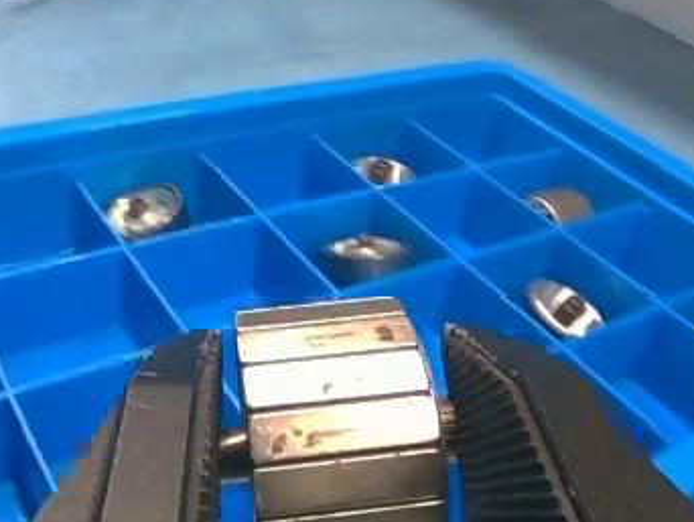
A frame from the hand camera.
(1) Tell me how far into the scene point (283, 216) sits, measured from the camera. Use meters. Leave out the unit.
Solution: 0.326
(2) Compute the norm of the vector from point (228, 206) to point (189, 269). Use meters. Leave out the unit.
Solution: 0.039
(3) the camera and point (189, 269) less than 0.2 metres apart?
Solution: no
(4) What is the distance between the camera and point (228, 206)? Use meters. Leave out the unit.
Solution: 0.332
(5) Now determine: point (216, 397) or point (552, 147), which is farther from the camera?
Solution: point (552, 147)
(6) Work out how far point (569, 490) is from the camera's viewpoint. Use meters. Leave out the unit.
Solution: 0.070
(7) How far from the camera would you say point (392, 451) is? Use meters. Leave out the unit.
Solution: 0.089
